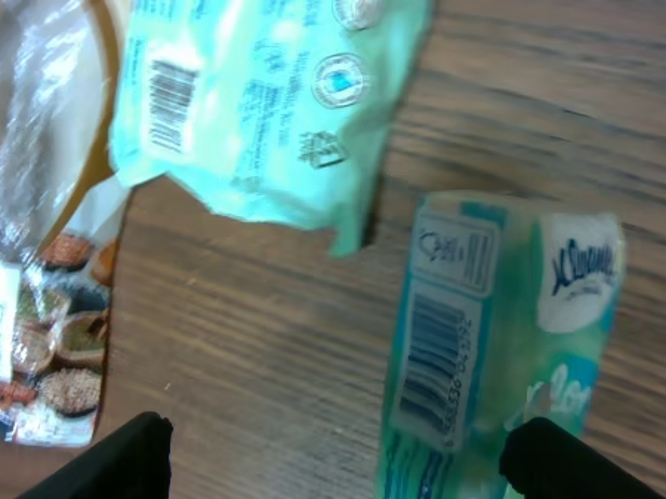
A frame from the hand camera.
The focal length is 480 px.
[request] If only the left half of the picture were blacked out, would the barcode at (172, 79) be mostly blacked out too?
[reply] yes
[request] If the gripper is at the image centre, which way, left or right, must it move in the image to reach the barcode?
[reply] left
